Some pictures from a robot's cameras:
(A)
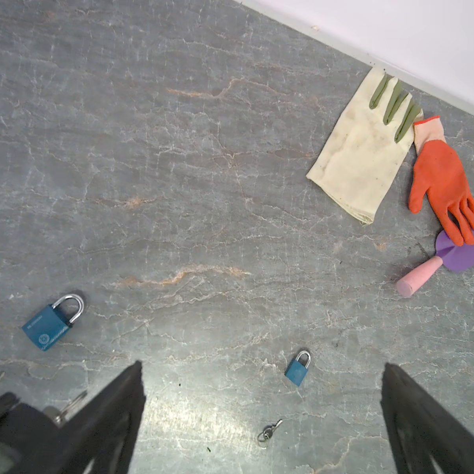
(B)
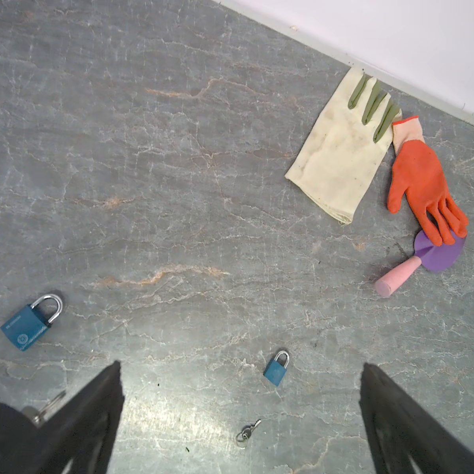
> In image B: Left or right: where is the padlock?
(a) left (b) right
a
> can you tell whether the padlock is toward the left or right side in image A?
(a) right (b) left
b
